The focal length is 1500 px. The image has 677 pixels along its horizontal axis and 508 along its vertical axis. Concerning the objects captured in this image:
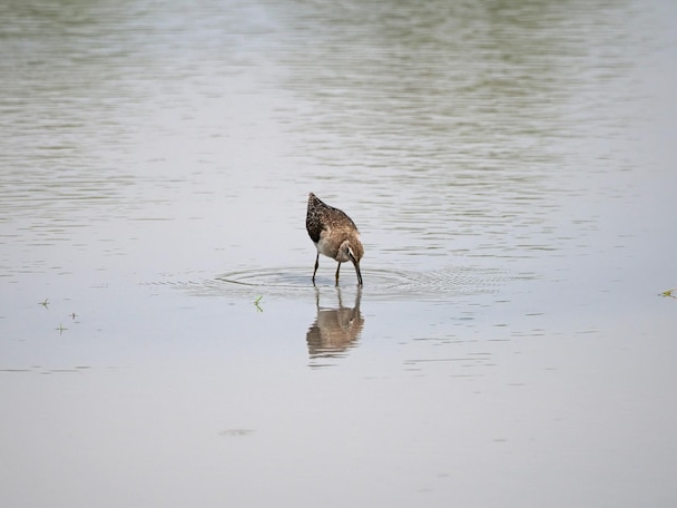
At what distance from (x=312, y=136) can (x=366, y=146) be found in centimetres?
113

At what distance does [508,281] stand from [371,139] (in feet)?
28.0

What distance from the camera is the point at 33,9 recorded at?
1583 inches

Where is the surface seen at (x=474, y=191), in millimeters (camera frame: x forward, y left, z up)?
(17653, -1607, 741)

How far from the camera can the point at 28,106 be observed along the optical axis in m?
24.6

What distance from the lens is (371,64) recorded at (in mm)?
29530

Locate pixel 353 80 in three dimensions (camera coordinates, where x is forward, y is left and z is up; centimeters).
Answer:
(2717, -27, 314)

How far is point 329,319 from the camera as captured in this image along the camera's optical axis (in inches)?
475

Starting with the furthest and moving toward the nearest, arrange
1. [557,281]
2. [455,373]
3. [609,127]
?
[609,127] > [557,281] > [455,373]

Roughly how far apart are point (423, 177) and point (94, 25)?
20.1m

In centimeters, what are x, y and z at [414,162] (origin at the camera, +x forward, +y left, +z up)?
(1970, -100, 121)

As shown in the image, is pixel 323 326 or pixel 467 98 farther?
pixel 467 98

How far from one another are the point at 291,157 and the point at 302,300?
7535 mm

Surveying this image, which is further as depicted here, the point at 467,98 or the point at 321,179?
the point at 467,98

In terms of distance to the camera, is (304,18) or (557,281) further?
(304,18)

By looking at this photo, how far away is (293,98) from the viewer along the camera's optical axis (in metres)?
25.2

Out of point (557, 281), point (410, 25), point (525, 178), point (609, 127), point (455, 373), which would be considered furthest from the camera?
point (410, 25)

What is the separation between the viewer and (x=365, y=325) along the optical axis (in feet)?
38.5

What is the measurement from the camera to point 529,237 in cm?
1508

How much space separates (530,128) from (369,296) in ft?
33.1

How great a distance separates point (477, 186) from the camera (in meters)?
17.9

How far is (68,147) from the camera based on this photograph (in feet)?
68.7

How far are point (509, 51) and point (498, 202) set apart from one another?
14.7 m
